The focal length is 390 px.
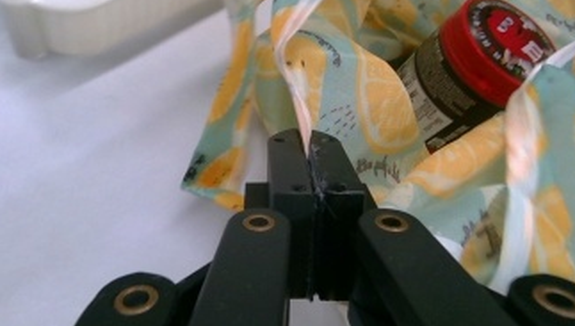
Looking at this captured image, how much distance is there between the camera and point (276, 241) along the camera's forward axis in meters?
0.069

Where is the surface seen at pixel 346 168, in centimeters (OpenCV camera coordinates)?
(1.4, 0.1, 9.1)

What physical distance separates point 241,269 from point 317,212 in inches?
1.11

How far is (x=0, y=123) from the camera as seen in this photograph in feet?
0.545

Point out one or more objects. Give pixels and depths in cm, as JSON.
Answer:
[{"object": "jar", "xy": [472, 68], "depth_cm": 19.7}]

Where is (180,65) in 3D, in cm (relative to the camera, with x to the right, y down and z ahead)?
(-6.0, -5.5, 21.3)

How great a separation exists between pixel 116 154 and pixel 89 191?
0.022 metres

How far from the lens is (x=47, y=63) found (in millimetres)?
185

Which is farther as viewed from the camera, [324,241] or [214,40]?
[214,40]

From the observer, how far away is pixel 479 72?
19.5 centimetres

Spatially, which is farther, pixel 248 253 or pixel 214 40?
pixel 214 40

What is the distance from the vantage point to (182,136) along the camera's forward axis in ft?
0.641

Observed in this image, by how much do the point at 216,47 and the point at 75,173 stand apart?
109mm

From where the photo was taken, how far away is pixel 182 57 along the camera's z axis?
0.216m

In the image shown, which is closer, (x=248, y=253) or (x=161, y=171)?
(x=248, y=253)

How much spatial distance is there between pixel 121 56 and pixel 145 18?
0.079 ft

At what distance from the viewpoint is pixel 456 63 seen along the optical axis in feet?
0.663

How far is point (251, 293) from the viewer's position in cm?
5.6
